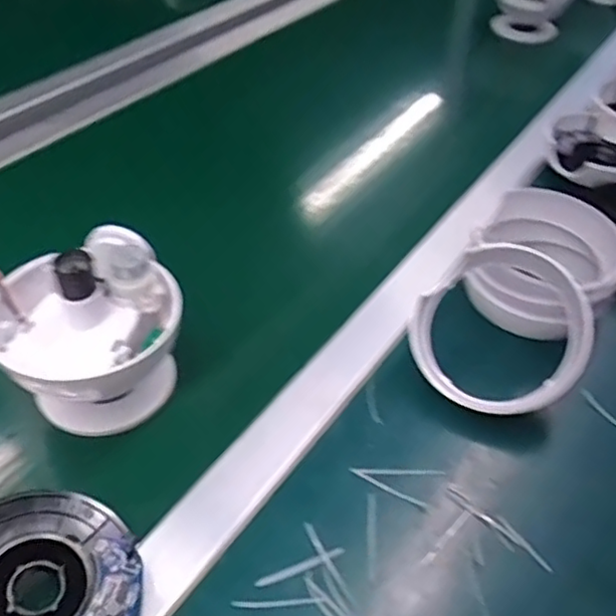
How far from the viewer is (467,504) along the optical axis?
403mm

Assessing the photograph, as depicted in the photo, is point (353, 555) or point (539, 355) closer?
point (353, 555)

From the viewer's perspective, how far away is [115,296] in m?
0.427

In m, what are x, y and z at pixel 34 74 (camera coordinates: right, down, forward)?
(-0.570, -0.486, 1.388)

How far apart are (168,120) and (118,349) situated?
1.958 feet

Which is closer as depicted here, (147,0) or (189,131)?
(189,131)

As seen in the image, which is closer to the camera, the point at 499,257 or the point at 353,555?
the point at 353,555

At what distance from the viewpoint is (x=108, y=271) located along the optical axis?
16.63 inches

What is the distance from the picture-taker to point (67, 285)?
396 millimetres

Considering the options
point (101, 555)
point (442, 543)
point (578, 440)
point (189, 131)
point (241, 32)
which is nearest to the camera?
point (101, 555)

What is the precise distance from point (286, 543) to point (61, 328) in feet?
0.641

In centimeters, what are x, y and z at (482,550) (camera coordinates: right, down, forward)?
(10.4, 14.4, 37.8)

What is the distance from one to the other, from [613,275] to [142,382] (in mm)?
356

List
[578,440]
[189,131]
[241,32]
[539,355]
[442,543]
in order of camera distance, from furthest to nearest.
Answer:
[241,32] → [189,131] → [539,355] → [578,440] → [442,543]

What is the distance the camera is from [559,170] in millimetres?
665

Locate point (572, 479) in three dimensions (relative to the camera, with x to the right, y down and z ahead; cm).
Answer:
(17.4, 11.3, 41.9)

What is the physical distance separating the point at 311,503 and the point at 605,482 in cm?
19.5

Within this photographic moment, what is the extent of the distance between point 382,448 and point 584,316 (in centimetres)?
16.8

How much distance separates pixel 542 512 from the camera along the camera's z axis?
15.74 inches

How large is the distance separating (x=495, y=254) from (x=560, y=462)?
0.494 ft

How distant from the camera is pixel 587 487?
41.6 cm

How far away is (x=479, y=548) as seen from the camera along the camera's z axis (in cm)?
38.0

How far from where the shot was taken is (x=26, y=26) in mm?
1351
